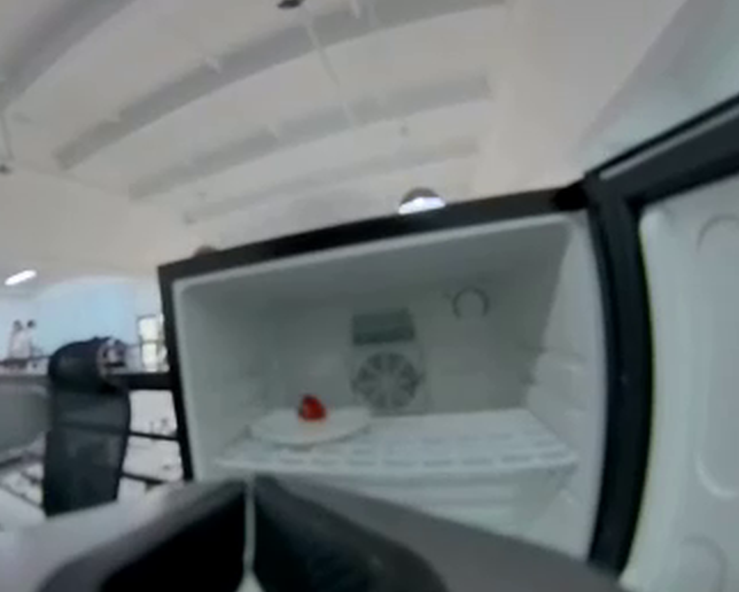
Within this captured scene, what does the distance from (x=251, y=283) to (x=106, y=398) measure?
0.742 metres

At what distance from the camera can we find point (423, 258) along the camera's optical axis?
32.4 centimetres

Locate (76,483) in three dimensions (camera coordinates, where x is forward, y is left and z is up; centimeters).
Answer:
(65.0, 77.6, -54.1)

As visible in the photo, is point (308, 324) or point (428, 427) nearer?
point (428, 427)

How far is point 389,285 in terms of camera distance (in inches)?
17.69

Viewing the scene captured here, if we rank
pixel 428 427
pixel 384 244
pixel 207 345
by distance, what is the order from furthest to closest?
pixel 428 427, pixel 207 345, pixel 384 244

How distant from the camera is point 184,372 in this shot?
301 millimetres

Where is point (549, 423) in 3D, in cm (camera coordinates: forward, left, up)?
(35.0, -19.0, -12.4)

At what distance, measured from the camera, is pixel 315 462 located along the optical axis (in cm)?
31.2

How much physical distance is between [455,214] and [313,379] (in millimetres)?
309

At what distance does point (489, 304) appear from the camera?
1.547 ft

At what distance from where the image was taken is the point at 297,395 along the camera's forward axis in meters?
0.478

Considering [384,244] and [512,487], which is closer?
[384,244]

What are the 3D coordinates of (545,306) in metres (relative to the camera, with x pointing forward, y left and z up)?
(0.351, -0.174, -0.009)

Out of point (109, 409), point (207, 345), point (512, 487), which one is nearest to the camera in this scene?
point (207, 345)

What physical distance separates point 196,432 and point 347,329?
25.2cm

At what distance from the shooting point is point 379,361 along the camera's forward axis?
481 mm

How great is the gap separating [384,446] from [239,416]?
173 millimetres

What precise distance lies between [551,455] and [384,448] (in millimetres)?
156

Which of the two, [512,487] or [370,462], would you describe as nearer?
[370,462]

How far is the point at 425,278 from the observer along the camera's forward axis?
0.426 metres

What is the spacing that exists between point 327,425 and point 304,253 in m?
0.225

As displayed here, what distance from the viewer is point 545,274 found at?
1.104ft
